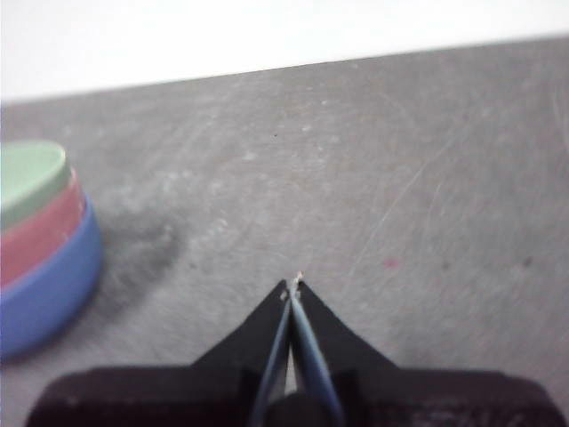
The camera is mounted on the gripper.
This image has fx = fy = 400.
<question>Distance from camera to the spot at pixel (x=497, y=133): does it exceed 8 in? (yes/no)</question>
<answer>Yes</answer>
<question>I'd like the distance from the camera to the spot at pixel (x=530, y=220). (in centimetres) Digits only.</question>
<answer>30.3</answer>
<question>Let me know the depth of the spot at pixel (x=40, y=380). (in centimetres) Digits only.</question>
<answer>26.4</answer>
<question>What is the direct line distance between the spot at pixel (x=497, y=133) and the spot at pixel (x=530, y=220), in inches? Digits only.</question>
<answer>5.7</answer>
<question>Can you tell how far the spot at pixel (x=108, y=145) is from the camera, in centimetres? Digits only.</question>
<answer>57.9</answer>
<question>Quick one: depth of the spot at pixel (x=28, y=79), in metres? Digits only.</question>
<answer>0.845</answer>
